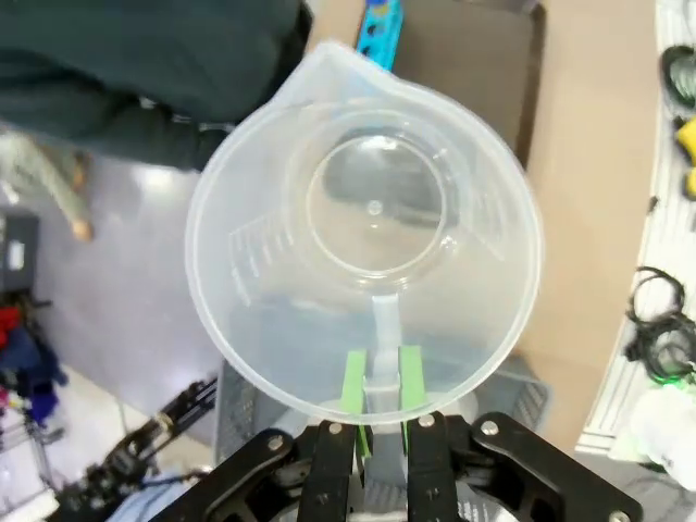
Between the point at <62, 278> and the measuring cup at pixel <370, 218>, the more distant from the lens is the point at <62, 278>.
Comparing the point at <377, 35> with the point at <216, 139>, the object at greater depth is the point at <216, 139>.
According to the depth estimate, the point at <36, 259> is 208.3 centimetres from the camera.
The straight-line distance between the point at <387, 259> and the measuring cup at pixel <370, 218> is 2.3 centimetres.
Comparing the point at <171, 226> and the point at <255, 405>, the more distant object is the point at <171, 226>.
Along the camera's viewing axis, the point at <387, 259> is 20.2 centimetres out.
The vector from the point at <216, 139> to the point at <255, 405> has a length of 48.0 centimetres.
